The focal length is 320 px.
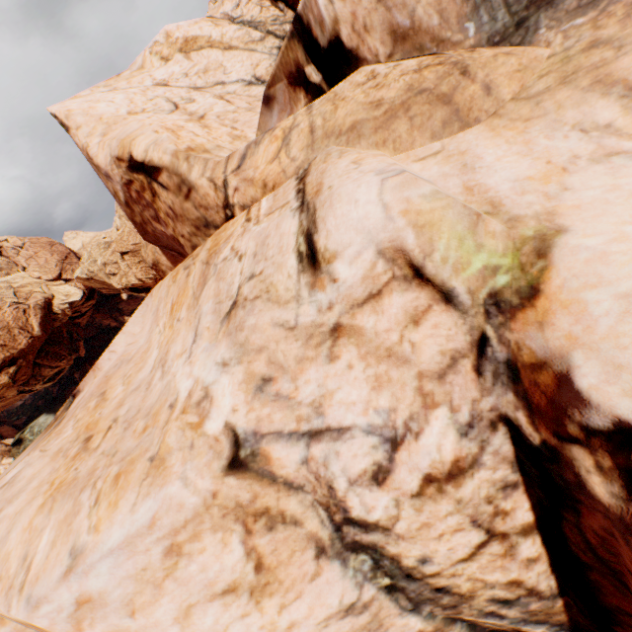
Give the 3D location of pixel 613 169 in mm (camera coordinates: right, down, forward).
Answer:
(4067, -2003, 4316)

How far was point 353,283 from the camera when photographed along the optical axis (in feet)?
16.0

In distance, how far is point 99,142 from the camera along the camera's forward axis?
1155 cm

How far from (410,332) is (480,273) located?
129 centimetres

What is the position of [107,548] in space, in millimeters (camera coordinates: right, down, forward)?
(-3132, 3487, 4738)

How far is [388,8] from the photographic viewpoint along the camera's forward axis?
23.5 feet

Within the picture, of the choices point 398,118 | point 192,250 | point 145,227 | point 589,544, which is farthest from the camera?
point 145,227

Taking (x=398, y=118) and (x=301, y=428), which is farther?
(x=398, y=118)

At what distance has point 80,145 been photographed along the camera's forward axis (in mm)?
11922

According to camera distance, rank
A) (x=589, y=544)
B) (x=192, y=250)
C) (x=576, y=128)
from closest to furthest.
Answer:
(x=589, y=544)
(x=576, y=128)
(x=192, y=250)

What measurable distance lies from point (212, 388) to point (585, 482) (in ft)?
17.3

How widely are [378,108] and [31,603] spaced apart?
10.7m

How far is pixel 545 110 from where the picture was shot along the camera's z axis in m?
5.61

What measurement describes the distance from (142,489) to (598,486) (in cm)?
617

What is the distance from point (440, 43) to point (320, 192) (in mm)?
5107

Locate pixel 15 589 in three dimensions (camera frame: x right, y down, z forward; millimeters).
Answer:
(-4561, 4141, 4793)

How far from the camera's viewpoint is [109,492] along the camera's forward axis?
17.1 ft

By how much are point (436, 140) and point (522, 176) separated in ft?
7.97

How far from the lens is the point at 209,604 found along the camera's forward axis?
193 inches

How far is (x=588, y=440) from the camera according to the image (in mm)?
3580

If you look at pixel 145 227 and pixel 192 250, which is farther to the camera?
pixel 145 227

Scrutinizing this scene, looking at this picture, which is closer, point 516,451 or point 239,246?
point 516,451

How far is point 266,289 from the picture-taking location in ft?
18.4
